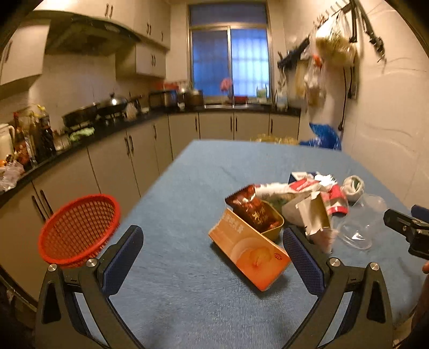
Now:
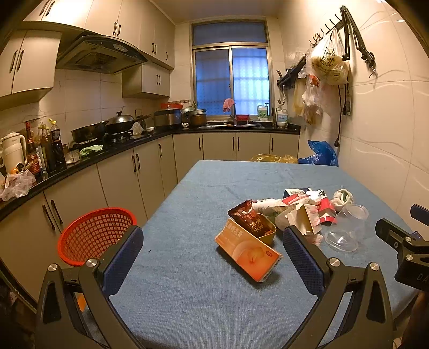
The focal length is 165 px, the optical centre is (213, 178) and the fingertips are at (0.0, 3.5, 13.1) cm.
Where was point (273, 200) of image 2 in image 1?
[279, 186]
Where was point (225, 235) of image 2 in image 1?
[221, 229]
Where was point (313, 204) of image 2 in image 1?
[324, 191]
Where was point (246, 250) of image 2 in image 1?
[248, 250]
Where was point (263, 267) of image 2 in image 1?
[269, 273]
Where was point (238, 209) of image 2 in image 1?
[238, 196]
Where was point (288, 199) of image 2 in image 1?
[296, 185]
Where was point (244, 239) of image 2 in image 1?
[245, 235]
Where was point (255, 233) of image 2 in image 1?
[259, 226]
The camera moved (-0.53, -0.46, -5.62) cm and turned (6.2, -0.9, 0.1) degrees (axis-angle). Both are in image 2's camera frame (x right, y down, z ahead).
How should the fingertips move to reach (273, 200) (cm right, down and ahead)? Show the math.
In image 1: (279, 186)
Lens distortion: small
Without the rotation = (279, 186) rotated by (-6.2, 0.9, -0.1) degrees = (283, 204)
Shift in x = 283 - 273 = 10 px
Pixels from centre = 283 - 213 = 70 px
Depth = (focal length * move right - pixels from centre * move ahead) / shift = (165 * (-0.53) - 70 * (-5.62)) / 10 = (-87.45 - (-393.4)) / 10 = 305.95 / 10 = 30.6 cm
Right of the camera ~ 11.9 cm
Down from the camera ~ 4.5 cm
Offset = (right, down, depth) - fingertips = (11.9, 4.5, 30.6) - (0.0, 3.5, 13.1) = (11.9, 1.0, 17.5) cm
Between the fingers? no
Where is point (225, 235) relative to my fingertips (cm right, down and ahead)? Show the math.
In image 1: (221, 229)
Lens distortion: too large to triangulate
Estimated depth ~ 24.3 cm
Right of the camera ~ 1.8 cm
Down from the camera ~ 8.9 cm
Offset = (right, down, depth) - fingertips = (1.8, 8.9, 24.3) - (0.0, 3.5, 13.1) = (1.8, 5.4, 11.2) cm
Between the fingers? no
